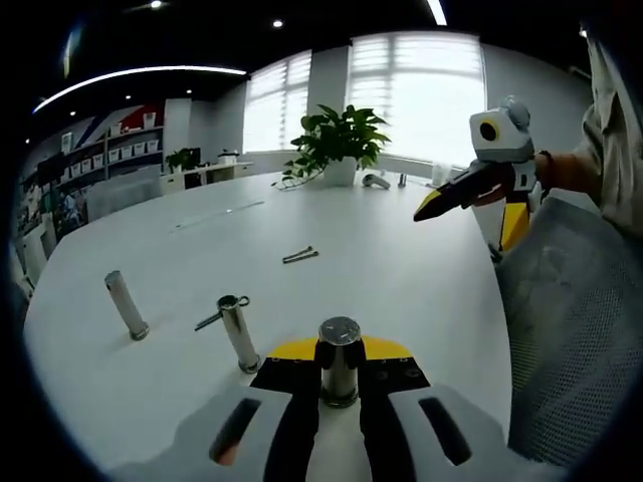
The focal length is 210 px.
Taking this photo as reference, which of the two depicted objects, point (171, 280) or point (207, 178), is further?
point (207, 178)

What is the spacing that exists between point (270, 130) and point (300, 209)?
3.425 m

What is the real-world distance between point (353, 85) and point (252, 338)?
2.989m

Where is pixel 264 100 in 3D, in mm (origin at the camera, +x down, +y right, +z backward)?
(-2604, -1292, -3043)

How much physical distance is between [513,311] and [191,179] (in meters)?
3.915

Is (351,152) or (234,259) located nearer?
(234,259)

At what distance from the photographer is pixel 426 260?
0.989ft

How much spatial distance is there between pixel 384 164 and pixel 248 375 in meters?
2.514

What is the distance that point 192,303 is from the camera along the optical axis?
0.182m

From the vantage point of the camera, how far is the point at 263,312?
187 mm

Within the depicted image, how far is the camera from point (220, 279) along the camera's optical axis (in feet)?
0.745

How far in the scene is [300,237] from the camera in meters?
0.356

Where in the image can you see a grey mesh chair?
[563,332]

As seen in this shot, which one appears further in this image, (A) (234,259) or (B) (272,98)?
(B) (272,98)

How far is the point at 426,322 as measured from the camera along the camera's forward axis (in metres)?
0.184

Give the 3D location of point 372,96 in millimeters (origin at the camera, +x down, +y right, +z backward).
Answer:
(-1835, 447, -2147)

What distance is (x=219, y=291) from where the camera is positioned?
0.206 m

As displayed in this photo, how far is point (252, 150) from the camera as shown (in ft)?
11.611
